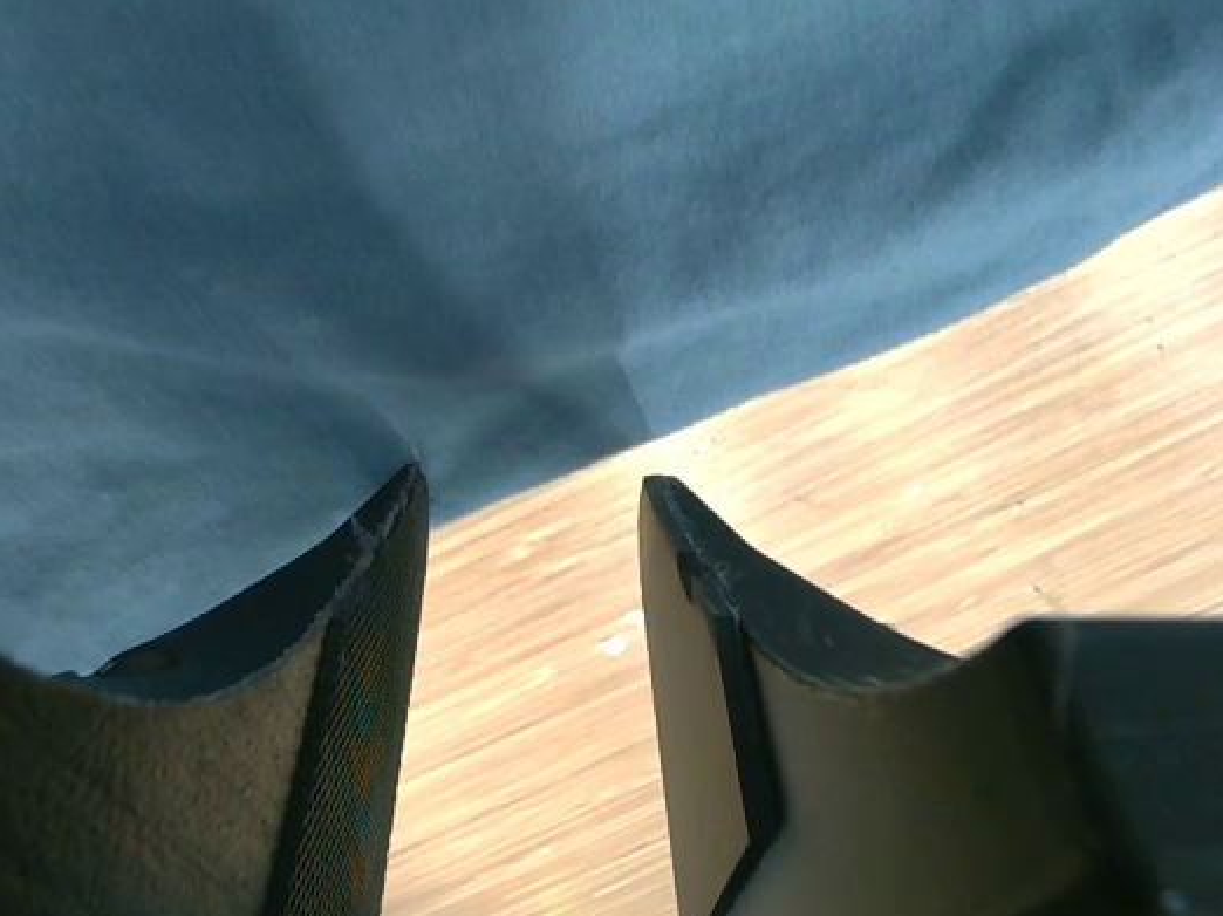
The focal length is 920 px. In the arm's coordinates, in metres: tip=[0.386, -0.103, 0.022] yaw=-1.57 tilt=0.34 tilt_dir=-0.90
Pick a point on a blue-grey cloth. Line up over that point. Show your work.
Blue-grey cloth: pixel (272, 153)
Going straight down, the gripper lands at: (529, 462)
Error right in the picture ~ -0.031 m
Error up in the picture ~ 0.062 m
Picture right, in the arm's axes = (cos(yaw), sin(yaw)) = (cos(-1.57), sin(-1.57)) = (0.001, -1.000)
Picture up, in the arm's axes = (-sin(yaw), cos(yaw)) = (1.000, 0.001)
Move = error right * picture right + error up * picture up = -0.031 * (0.001, -1.000) + 0.062 * (1.000, 0.001) = (0.062, 0.031) m
New position = tip + move = (0.386, -0.103) + (0.062, 0.031) = (0.448, -0.072) m
Distance to move = sqrt(0.062**2 + 0.031**2) = 0.069 m
Already lined up (within 0.02 m)? 0.069 >= 0.02, so no
